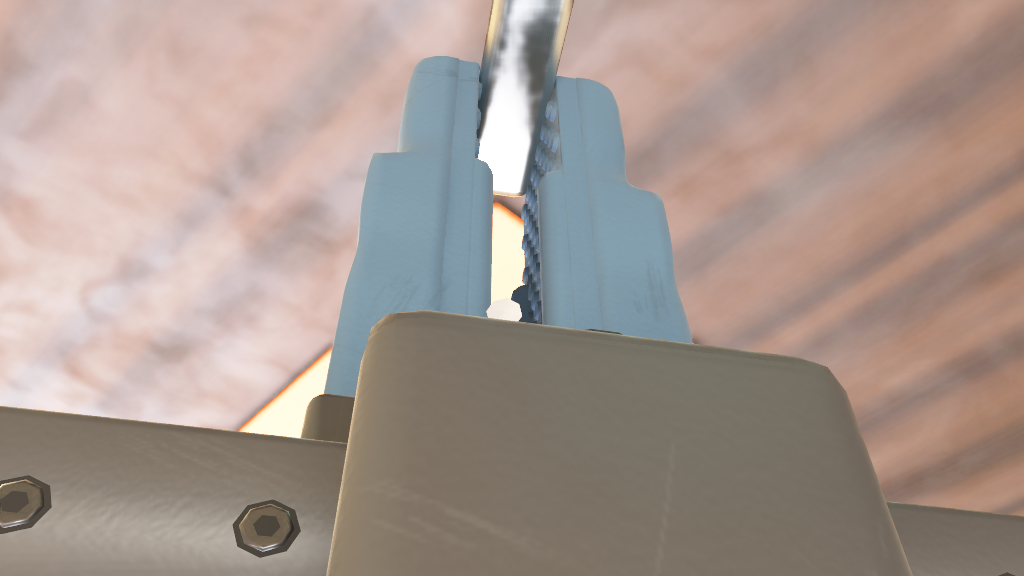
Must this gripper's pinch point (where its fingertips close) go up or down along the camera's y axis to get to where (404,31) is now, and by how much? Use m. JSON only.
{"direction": "up", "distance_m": 0.049}

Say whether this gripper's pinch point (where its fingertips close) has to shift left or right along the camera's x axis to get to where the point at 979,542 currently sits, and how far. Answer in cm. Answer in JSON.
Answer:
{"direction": "right", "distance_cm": 4.2}

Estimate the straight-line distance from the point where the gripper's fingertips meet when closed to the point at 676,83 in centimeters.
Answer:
13.5

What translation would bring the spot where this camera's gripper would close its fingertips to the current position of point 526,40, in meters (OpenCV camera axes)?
(0.004, -0.012, -0.018)

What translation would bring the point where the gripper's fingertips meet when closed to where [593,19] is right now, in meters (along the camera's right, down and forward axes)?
(0.025, -0.052, 0.105)

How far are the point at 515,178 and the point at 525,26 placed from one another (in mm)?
28

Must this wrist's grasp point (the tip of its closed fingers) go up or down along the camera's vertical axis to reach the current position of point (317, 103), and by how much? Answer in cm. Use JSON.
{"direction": "up", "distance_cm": 3.1}

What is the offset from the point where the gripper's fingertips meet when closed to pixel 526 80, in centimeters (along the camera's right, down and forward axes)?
(0.4, -0.7, -1.3)

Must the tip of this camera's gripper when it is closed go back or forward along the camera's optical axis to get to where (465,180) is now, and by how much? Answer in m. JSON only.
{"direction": "back", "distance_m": 0.035}

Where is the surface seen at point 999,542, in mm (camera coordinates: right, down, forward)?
(42, 22, 79)

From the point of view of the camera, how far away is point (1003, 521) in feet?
0.266

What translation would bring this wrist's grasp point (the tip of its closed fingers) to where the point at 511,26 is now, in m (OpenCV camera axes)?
(0.001, -0.014, -0.019)

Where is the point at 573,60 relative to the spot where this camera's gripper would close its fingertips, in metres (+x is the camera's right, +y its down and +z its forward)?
(0.020, -0.042, 0.114)

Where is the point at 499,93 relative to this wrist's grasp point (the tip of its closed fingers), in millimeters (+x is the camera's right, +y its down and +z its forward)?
(0, -5, -12)

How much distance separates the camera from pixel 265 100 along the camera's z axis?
0.279 m

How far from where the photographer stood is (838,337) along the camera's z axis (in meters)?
0.350

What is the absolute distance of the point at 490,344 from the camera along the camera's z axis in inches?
2.17

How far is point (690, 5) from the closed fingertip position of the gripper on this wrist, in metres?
0.127
